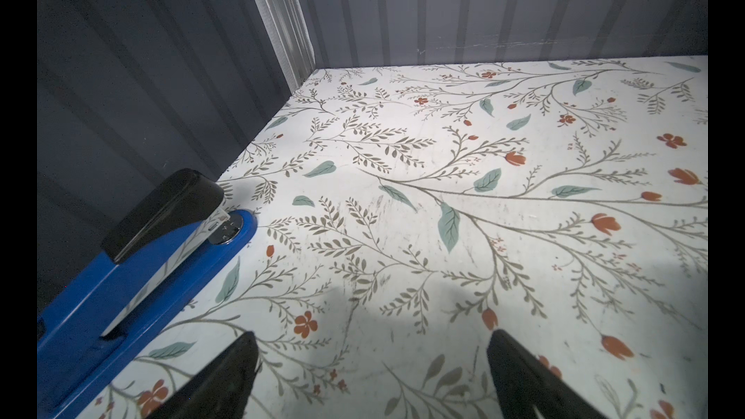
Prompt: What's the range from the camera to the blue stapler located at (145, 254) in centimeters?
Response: 14.0

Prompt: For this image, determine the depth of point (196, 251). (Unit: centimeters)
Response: 17.7

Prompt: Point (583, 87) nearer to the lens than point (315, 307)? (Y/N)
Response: N.

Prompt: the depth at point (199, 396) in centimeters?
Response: 6.4

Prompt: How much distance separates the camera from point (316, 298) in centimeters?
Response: 15.4

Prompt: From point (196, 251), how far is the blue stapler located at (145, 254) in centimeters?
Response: 3.7

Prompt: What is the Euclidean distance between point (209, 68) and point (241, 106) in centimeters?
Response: 5.5

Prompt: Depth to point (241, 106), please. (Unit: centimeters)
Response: 33.5

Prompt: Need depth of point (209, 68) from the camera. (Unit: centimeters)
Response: 28.7

